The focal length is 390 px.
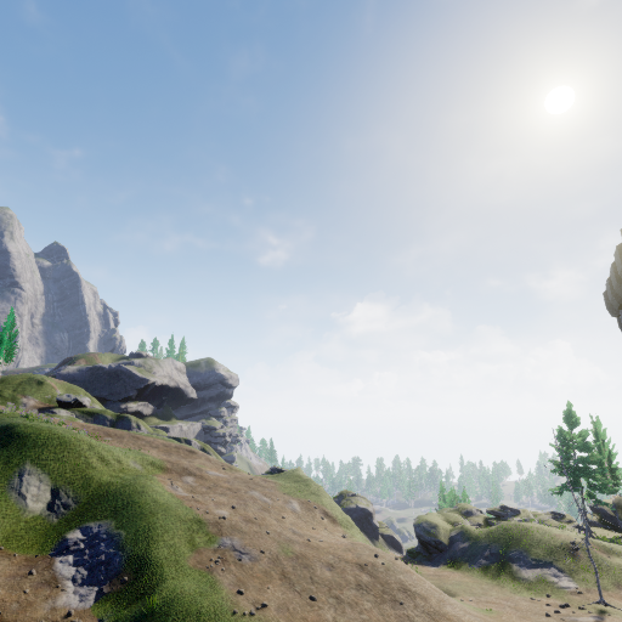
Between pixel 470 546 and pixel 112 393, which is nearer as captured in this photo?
pixel 470 546

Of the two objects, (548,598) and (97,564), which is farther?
(548,598)

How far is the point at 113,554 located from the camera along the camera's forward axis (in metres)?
17.8

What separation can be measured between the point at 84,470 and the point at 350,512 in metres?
35.0

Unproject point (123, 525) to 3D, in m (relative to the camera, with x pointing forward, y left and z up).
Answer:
(19.83, 9.99, -11.40)

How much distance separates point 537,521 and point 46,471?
141 feet

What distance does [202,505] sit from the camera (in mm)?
22879

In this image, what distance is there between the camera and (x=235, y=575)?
1688 cm

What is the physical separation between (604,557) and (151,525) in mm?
28189

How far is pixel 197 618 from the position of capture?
1391 centimetres

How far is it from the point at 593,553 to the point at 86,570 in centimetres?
2983

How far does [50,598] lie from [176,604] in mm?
5788

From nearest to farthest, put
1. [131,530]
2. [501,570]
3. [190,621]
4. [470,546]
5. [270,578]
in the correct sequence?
[190,621], [270,578], [131,530], [501,570], [470,546]

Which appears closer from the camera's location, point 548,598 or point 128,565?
point 128,565

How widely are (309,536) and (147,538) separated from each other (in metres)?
8.76

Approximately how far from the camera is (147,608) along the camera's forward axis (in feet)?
47.3

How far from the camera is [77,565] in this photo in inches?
683

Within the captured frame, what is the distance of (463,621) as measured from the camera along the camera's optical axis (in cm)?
1692

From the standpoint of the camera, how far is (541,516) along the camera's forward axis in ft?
136

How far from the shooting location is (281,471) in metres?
38.3

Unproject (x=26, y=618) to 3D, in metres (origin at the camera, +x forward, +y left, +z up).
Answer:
(14.17, 11.01, -11.90)

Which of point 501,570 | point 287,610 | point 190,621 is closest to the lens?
point 190,621

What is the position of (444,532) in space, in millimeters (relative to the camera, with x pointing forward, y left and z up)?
(34063, -11359, -19311)
